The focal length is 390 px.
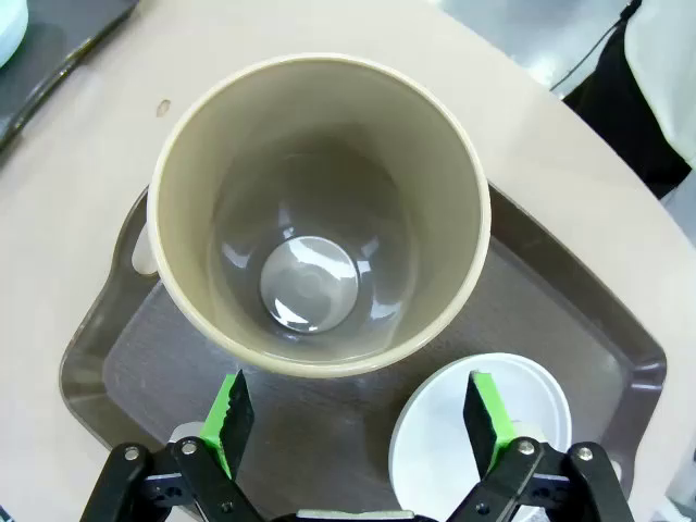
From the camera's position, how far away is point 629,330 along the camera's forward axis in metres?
0.260

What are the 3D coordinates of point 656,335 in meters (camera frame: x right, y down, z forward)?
(0.284, 0.061, 0.284)

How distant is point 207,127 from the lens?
0.329 ft

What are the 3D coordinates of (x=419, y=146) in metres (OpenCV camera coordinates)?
(0.021, -0.039, 0.117)

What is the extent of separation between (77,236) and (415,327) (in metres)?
0.256

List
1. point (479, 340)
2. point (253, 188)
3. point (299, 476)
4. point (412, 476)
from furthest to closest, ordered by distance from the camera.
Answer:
point (479, 340) > point (299, 476) > point (412, 476) > point (253, 188)

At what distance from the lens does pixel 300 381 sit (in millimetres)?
237

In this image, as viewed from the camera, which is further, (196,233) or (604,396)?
(604,396)

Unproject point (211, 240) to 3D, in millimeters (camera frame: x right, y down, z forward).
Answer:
(-49, -10, 132)

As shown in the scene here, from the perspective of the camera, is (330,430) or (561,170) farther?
(561,170)

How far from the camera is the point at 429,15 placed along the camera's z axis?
1.004 feet

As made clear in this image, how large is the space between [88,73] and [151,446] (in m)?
0.303

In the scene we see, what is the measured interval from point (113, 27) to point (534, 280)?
41.8 centimetres

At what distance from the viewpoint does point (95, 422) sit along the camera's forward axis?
0.198 meters

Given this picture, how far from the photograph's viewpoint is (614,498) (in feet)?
0.215

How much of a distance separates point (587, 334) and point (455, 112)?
205 mm

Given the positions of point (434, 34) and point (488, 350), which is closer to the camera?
point (488, 350)

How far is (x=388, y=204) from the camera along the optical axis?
0.150 metres

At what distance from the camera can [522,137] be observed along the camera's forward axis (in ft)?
0.966

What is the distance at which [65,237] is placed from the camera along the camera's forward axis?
23.5 cm

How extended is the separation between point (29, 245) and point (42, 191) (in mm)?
43

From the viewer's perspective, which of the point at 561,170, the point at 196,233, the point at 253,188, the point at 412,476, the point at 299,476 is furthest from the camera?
the point at 561,170

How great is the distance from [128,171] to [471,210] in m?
0.249
